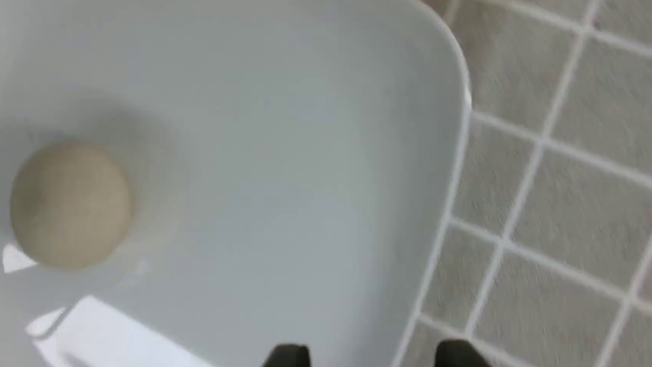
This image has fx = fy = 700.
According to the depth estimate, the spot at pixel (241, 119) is 30cm from the camera.
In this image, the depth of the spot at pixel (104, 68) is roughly 33cm.
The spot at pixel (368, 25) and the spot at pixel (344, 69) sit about 2cm from each other.
